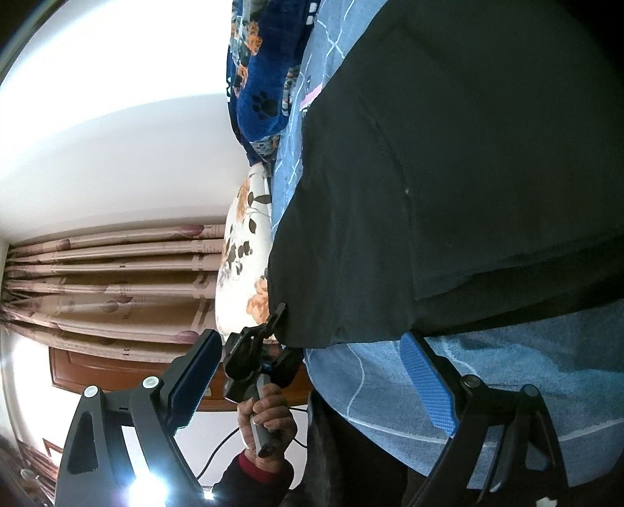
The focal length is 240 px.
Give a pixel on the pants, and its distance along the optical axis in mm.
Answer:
(449, 176), 79 mm

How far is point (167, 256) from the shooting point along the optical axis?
3.382ft

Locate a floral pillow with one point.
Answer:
(242, 254)

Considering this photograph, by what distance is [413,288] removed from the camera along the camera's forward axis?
11.6 centimetres

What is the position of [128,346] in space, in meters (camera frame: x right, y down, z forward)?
(-0.897, 0.396, 0.876)

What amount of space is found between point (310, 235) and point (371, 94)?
17.2 cm

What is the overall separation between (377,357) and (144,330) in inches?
43.56

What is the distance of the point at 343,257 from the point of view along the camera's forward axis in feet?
0.64

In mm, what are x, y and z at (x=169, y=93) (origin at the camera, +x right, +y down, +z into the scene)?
(-415, -506, 474)

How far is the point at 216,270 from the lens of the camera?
1.08 metres

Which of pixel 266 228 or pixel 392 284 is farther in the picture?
pixel 266 228

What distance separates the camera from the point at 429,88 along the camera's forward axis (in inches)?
2.93

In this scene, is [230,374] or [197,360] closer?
[197,360]

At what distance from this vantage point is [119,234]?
0.98 meters

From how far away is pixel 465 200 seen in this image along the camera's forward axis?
0.07 metres

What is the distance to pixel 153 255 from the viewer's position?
101.1 cm

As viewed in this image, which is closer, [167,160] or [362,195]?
[362,195]

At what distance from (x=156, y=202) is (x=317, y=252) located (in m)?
1.06

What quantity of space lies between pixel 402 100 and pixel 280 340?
0.35m
